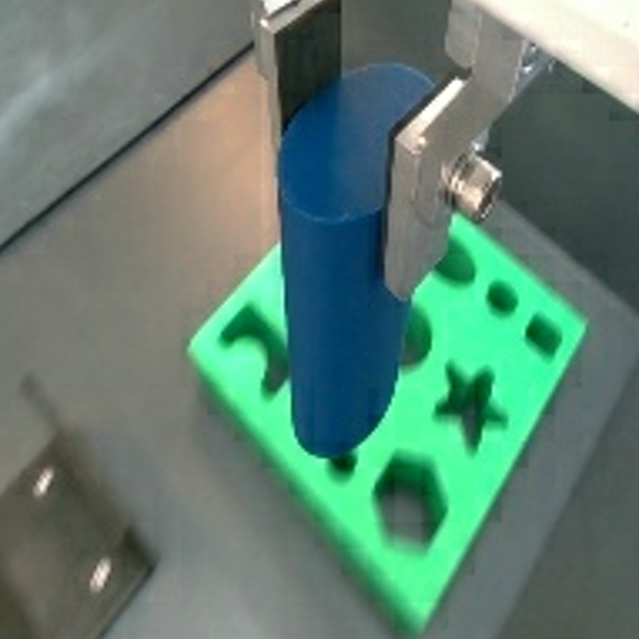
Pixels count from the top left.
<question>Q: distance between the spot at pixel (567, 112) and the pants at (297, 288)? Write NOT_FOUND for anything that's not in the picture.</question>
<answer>NOT_FOUND</answer>
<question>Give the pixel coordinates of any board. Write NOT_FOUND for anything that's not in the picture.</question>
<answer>(530, 416)</answer>
